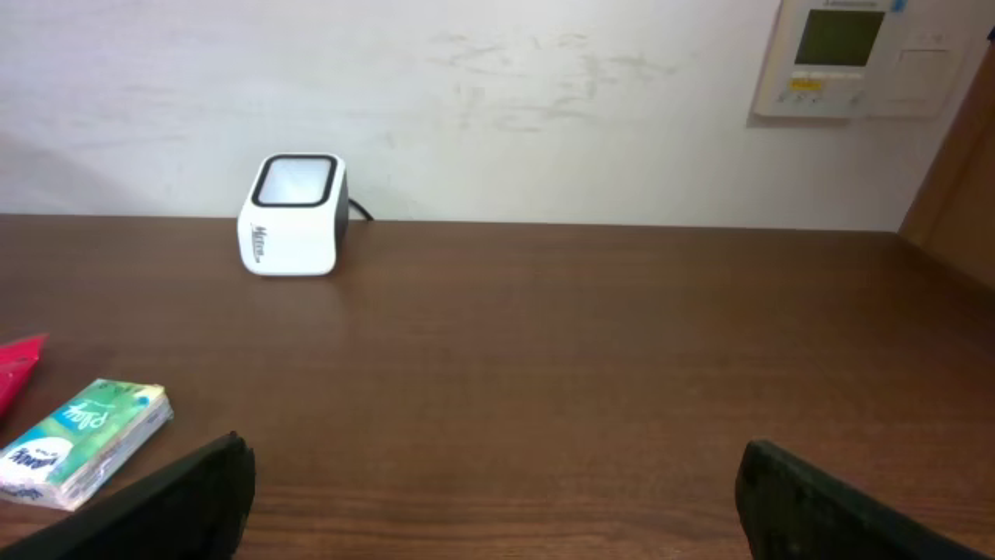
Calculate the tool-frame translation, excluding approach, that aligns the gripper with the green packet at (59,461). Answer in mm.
Left by 226 mm; down by 123 mm
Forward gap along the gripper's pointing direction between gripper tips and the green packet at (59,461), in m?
Approx. 0.124 m
